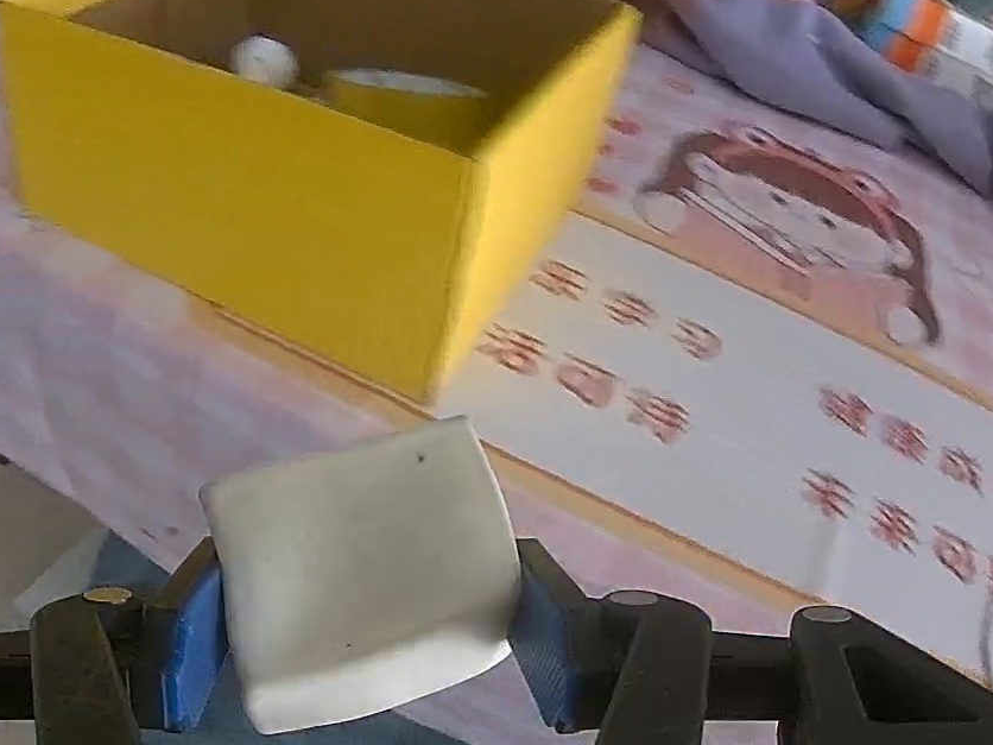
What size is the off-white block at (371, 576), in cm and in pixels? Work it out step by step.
Physical size ≈ 4.3 cm
Edges: (225, 615), (515, 538)
Size in pixels = sqrt((515 - 225)^2 + (615 - 538)^2) = 300 px
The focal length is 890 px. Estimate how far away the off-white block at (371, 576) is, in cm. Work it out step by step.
Distance = focal length * physical size / size in pixels = 890 * 4.3 / 300 = 12.8 cm
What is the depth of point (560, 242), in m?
0.457
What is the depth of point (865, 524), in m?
0.338
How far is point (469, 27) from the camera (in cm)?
47.0
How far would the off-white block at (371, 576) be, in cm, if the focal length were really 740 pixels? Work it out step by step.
Distance = focal length * physical size / size in pixels = 740 * 4.3 / 300 = 10.6 cm
